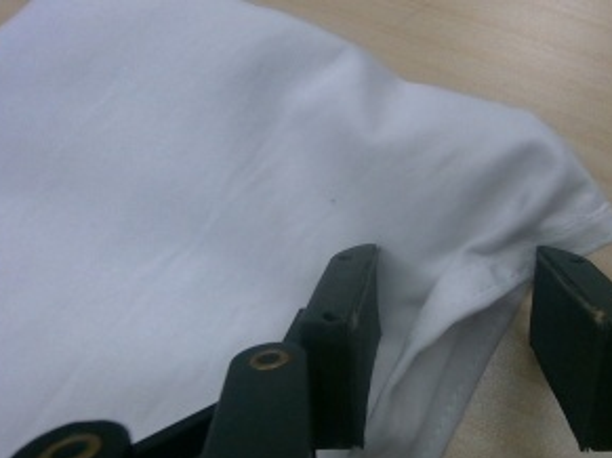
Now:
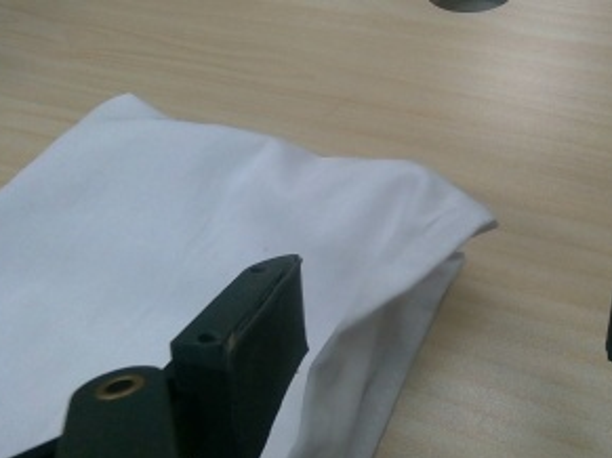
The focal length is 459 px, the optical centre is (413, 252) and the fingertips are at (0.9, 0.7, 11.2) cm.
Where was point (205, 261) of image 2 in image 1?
[253, 200]
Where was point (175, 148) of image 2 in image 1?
[220, 38]
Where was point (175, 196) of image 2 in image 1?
[216, 106]
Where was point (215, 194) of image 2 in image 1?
[271, 111]
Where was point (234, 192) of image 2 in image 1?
[296, 112]
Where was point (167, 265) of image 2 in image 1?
[201, 199]
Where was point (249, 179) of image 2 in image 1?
[317, 99]
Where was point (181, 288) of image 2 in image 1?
[220, 232]
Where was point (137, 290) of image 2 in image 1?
[160, 226]
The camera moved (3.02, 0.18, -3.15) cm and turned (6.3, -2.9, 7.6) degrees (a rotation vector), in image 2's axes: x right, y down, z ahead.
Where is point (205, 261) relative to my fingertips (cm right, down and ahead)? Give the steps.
In image 1: (253, 200)
Lens distortion: small
Corrected for the turn = (253, 200) rotated by (-6.3, 2.9, -7.6) degrees = (277, 271)
Disparity in x = 277 - 205 = 72 px
Pixels from centre = 277 - 413 = -136 px
Depth = (focal length × move right - pixels from centre × move ahead) / disparity = (459 × 3.02 - (-136) × (-3.15)) / 72 = (1386.18 - 428.4) / 72 = 957.78 / 72 = 13.3 cm
Right of the camera = (x - centre x) × depth / focal length = (205 - 413) × 13.3 / 459 = -6.0 cm
Down from the camera = (y - centre y) × depth / focal length = (261 - 252) × 13.3 / 459 = 0.3 cm
Offset = (right, down, depth) - fingertips = (-6.0, 0.3, 13.3) - (0.9, 0.7, 11.2) = (-6.9, -0.4, 2.1) cm
If I closed now, would that point be between the fingertips? no
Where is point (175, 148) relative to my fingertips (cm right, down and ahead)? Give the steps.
In image 1: (220, 38)
Lens distortion: small
Corrected for the turn = (220, 38) rotated by (-6.3, 2.9, -7.6) degrees = (232, 124)
Disparity in x = 232 - 175 = 57 px
Pixels from centre = 232 - 413 = -181 px
Depth = (focal length × move right - pixels from centre × move ahead) / disparity = (459 × 3.02 - (-181) × (-3.15)) / 57 = (1386.18 - 570.15) / 57 = 816.03 / 57 = 14.3 cm
Right of the camera = (x - centre x) × depth / focal length = (175 - 413) × 14.3 / 459 = -7.4 cm
Down from the camera = (y - centre y) × depth / focal length = (148 - 252) × 14.3 / 459 = -3.2 cm
Offset = (right, down, depth) - fingertips = (-7.4, -3.2, 14.3) - (0.9, 0.7, 11.2) = (-8.3, -3.9, 3.1) cm
If I closed now, would that point be between the fingertips? no
